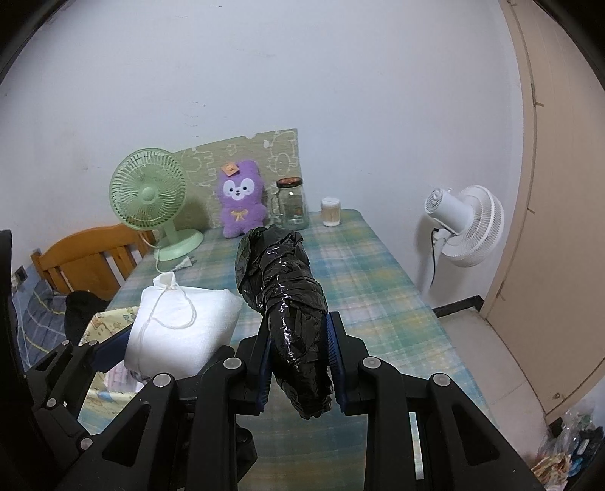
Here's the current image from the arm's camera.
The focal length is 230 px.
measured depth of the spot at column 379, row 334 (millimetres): 330
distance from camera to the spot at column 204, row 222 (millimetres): 744
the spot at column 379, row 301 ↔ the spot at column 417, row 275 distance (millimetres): 696
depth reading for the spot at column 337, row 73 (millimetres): 526
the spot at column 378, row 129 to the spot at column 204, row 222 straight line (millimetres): 654
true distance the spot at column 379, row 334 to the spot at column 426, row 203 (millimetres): 541
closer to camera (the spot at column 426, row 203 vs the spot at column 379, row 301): spot at column 379, row 301
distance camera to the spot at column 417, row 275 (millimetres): 965
